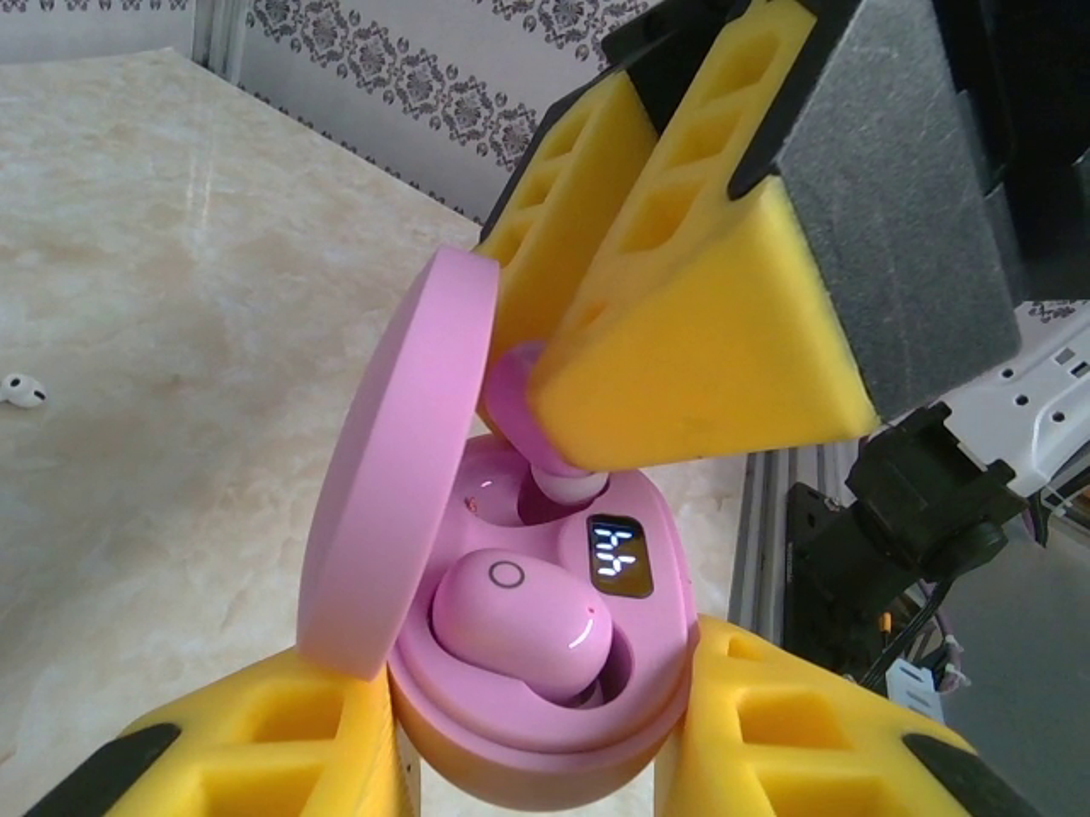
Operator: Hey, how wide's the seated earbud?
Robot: Approx. 0.014 m.
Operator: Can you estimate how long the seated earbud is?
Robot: Approx. 0.021 m.
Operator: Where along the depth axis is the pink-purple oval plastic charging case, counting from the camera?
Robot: Approx. 0.068 m.
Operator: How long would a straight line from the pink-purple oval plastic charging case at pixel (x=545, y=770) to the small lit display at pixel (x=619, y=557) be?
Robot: Approx. 0.030 m.
